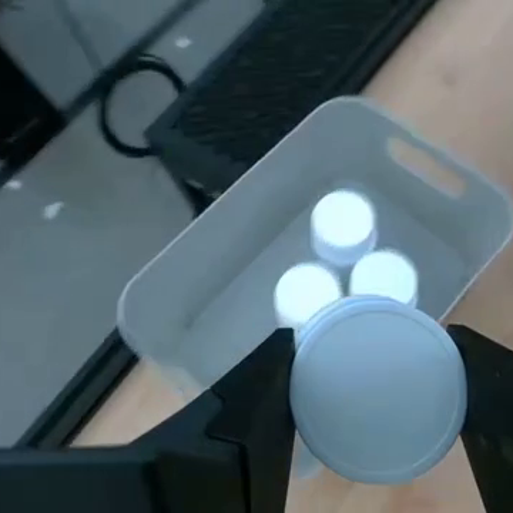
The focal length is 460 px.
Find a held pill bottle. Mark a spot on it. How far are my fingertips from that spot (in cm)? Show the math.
Where the fingertips would meet: pixel (367, 342), depth ≈ 11.0 cm
Held pill bottle: pixel (379, 385), depth ≈ 8.8 cm
Ahead = object depth − fingertip depth = 8.8 − 11.0 = -2.2 cm
Right of the fingertips ≈ 0.0 cm
Down from the fingertips ≈ 0.5 cm
Distance = √(ahead² + right² + down²) = √((-2.2)² + 0.0² + 0.5²) = 2.3 cm
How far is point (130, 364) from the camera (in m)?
0.308
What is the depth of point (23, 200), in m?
1.375
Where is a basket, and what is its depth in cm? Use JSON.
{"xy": [238, 245], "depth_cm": 30.4}
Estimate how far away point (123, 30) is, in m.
1.615
